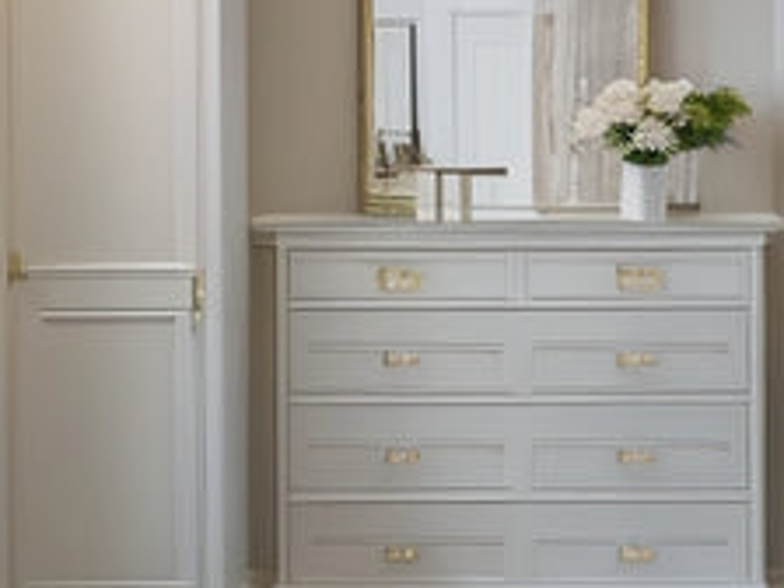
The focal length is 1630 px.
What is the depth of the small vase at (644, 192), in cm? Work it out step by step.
Edges: (644, 164), (644, 223)
Physical span: about 14.8 cm
Apparent span = 223 - 164 = 59 px
Depth = focal length * physical span / apparent span = 1630 * 14.8 / 59 = 408.9 cm
